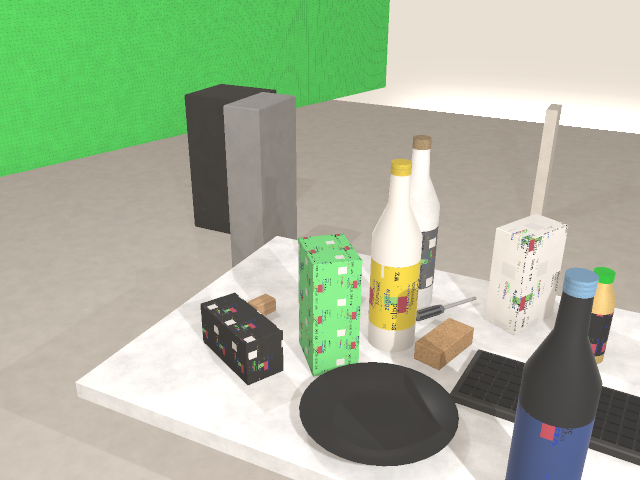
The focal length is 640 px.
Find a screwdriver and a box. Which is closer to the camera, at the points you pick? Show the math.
Screwdriver: pixel (438, 309), depth ≈ 111.3 cm
Box: pixel (329, 301), depth ≈ 91.2 cm
Comparison: 91.2 < 111.3
Answer: box
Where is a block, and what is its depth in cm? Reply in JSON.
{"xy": [264, 304], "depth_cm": 110.5}
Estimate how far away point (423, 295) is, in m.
1.13
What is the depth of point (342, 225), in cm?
316.9
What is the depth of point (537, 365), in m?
0.64
